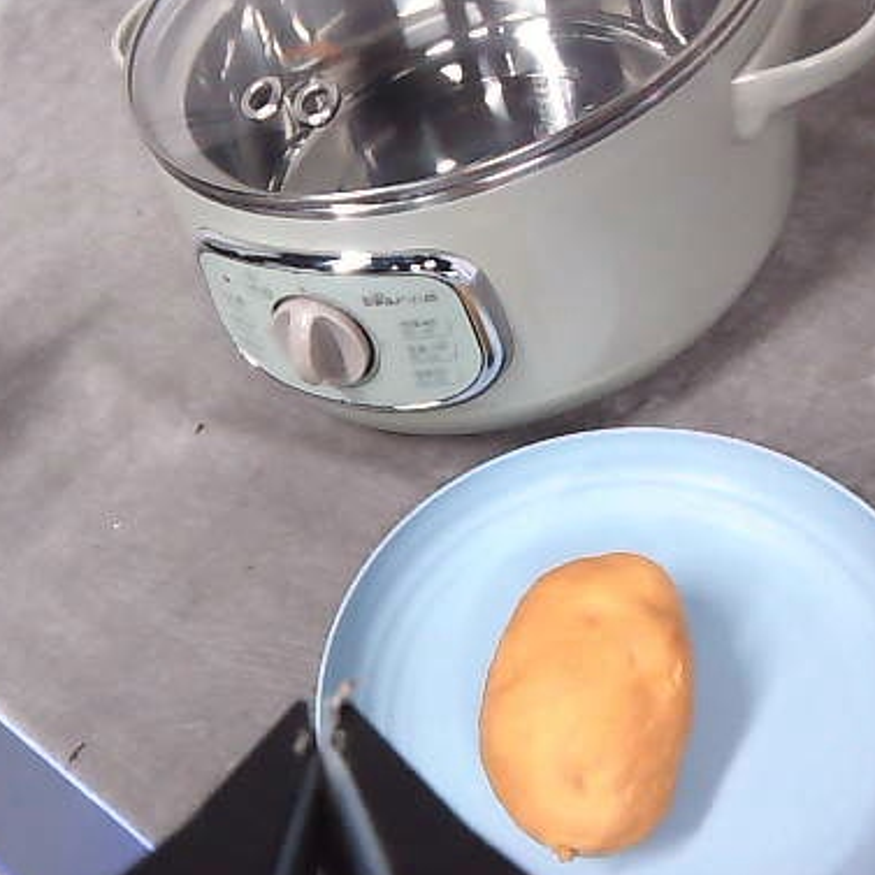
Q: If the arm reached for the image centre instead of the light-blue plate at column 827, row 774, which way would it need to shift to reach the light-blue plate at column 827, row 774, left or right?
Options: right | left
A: right
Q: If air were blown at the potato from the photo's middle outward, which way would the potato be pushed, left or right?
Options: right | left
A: right
